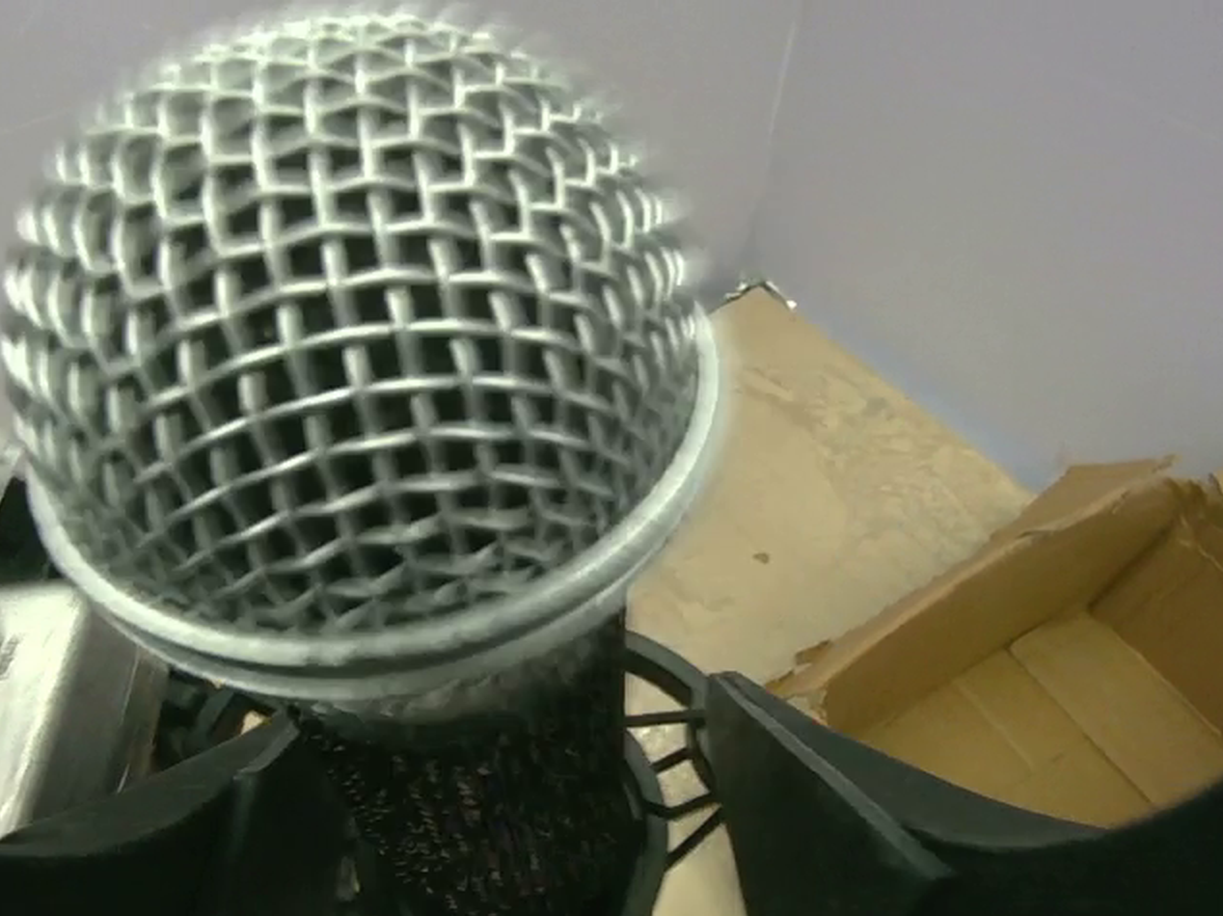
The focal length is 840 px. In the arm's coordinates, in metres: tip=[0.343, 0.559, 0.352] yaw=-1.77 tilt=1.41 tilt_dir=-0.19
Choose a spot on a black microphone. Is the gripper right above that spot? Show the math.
Black microphone: pixel (353, 348)
Going straight down, the gripper lands at: (535, 679)
Error right in the picture ~ -0.014 m
Error up in the picture ~ -0.004 m
Picture right, in the arm's axes = (cos(yaw), sin(yaw)) = (cos(-1.77), sin(-1.77)) = (-0.198, -0.980)
Picture up, in the arm's axes = (-sin(yaw), cos(yaw)) = (0.980, -0.198)
Move = error right * picture right + error up * picture up = -0.014 * (-0.198, -0.980) + (-0.004) * (0.980, -0.198) = (-0.001, 0.015) m
Target = tip + move = (0.343, 0.559) + (-0.001, 0.015) = (0.342, 0.574) m
Distance to move = sqrt((-0.001)**2 + 0.015**2) = 0.015 m
Lined up (within 0.02 m)? 0.015 < 0.02, so yes
